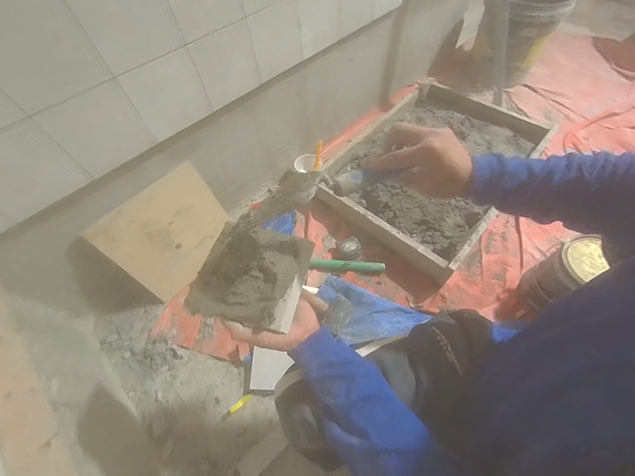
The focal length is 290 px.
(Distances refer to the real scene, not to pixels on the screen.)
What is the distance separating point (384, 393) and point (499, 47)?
137.8 cm

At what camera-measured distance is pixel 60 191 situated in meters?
0.56

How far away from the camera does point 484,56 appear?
1219 mm

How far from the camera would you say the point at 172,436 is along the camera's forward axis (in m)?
0.67

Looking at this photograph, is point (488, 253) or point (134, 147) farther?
point (488, 253)

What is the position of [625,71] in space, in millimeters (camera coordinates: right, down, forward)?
(1394, -754, 1292)

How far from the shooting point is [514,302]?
2.587ft

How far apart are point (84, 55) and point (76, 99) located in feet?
0.25

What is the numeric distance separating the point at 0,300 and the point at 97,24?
1.773ft

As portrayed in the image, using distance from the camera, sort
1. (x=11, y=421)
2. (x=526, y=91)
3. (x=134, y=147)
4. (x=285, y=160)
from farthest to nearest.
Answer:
(x=526, y=91), (x=285, y=160), (x=134, y=147), (x=11, y=421)

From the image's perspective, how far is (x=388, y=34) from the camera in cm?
104.8

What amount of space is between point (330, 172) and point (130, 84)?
0.56 meters

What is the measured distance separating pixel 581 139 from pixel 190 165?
4.573 ft

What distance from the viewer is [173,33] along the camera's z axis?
0.55 m

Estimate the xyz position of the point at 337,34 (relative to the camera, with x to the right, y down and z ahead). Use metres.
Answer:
(0.060, -0.604, 0.843)

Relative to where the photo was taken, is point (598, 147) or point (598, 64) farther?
point (598, 64)

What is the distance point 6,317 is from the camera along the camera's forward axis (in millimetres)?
534

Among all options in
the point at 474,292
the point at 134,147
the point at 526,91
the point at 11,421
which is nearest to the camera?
the point at 11,421

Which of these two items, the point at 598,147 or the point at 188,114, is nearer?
the point at 188,114

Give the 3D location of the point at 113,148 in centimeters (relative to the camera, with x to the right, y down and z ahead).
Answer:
(-41.9, -18.4, 58.4)

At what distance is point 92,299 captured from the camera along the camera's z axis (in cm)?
77.5

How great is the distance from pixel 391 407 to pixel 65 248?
2.432 feet

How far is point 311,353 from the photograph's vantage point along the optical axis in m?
0.37
